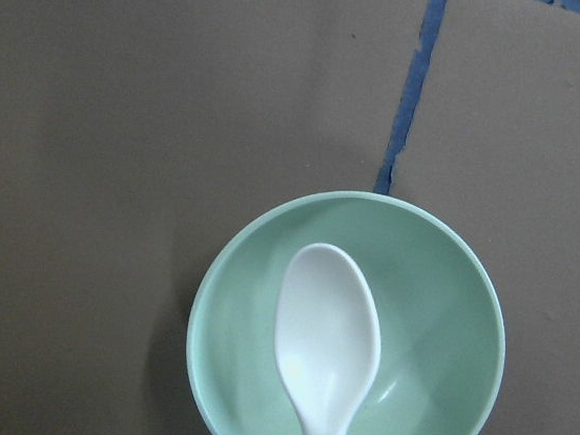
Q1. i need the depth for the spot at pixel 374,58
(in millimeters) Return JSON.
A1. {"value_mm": 255}

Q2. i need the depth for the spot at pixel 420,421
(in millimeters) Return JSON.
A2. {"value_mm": 234}

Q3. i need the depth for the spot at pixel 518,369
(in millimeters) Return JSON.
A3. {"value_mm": 268}

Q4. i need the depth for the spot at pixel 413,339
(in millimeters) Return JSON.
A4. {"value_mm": 249}

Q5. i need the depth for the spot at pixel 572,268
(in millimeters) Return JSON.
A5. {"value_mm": 265}

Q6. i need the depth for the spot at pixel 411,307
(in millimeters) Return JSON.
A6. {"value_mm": 247}

